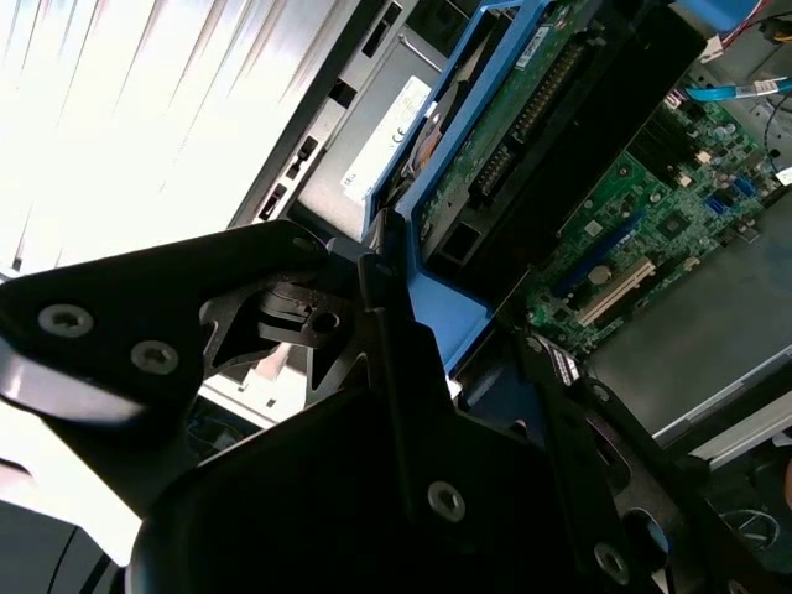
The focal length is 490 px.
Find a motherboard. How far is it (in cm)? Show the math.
Position in the image: (683, 194)
Edges: (566, 348), (743, 128)
Apparent size = √((743 − 566)² + (348 − 128)²) = 282 px
True size ≈ 24.3 cm
Distance = focal length × true size / apparent size = 490 × 24.3 / 282 = 42.2 cm
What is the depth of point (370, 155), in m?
0.278
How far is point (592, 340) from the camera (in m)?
0.498
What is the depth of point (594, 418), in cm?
11.6
